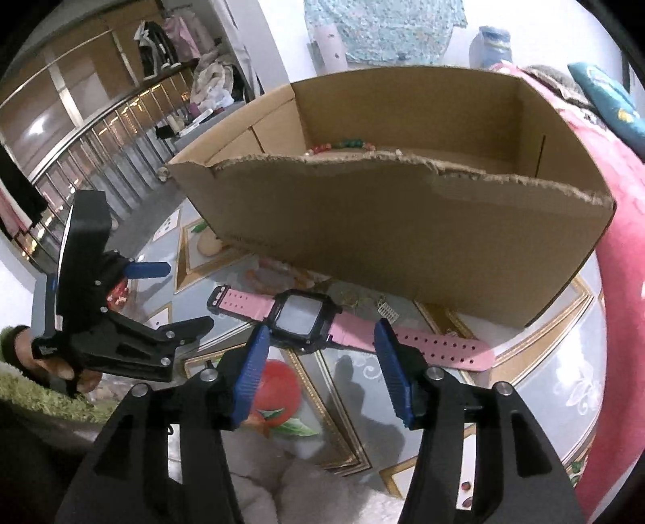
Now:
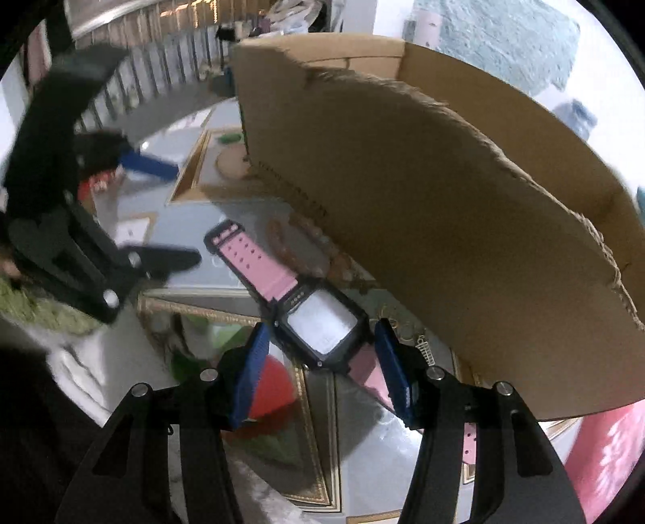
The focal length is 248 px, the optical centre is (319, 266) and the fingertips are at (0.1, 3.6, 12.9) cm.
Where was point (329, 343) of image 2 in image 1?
[308, 325]
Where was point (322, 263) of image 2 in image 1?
[289, 282]
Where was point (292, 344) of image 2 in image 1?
[283, 338]
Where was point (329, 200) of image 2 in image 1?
[281, 240]
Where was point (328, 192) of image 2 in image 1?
[278, 234]
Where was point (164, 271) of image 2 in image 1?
[192, 336]
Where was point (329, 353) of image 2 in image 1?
[311, 331]
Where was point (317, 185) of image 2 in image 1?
[269, 234]
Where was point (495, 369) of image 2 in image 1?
[460, 298]
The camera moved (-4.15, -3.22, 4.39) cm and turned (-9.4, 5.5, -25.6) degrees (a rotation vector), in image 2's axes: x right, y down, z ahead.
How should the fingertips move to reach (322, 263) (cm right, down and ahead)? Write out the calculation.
In image 1: (289, 282)
Lens distortion: small
Corrected for the turn = (289, 282) rotated by (9.4, -5.5, 25.6) degrees = (270, 222)
Parallax in x = 270 - 322 = -52 px
Pixels from centre = 270 - 319 = -49 px
Depth = (focal length × move right - pixels from centre × move ahead) / parallax = (248 × (-4.15) - (-49) × 4.39) / (-52) = (-1029.2 - (-215.11)) / (-52) = -814.09 / (-52) = 15.7 cm
Right of the camera = (x - centre x) × depth / focal length = (322 - 319) × 15.7 / 248 = 0.2 cm
Down from the camera = (y - centre y) × depth / focal length = (263 - 266) × 15.7 / 248 = -0.2 cm
Offset = (right, down, depth) - fingertips = (0.2, -0.2, 15.7) - (0.1, 3.6, 12.9) = (0.1, -3.8, 2.8) cm
Between the fingers? no
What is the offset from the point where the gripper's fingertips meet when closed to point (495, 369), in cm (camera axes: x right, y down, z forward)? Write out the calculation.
In image 1: (460, 298)
Lens distortion: too large to triangulate
Depth by eye ≈ 11.3 cm
Right of the camera ≈ 10.7 cm
Down from the camera ≈ 6.2 cm
Offset = (right, down, depth) - fingertips = (10.7, 6.2, 11.3) - (0.1, 3.6, 12.9) = (10.6, 2.6, -1.6) cm
Between the fingers? no
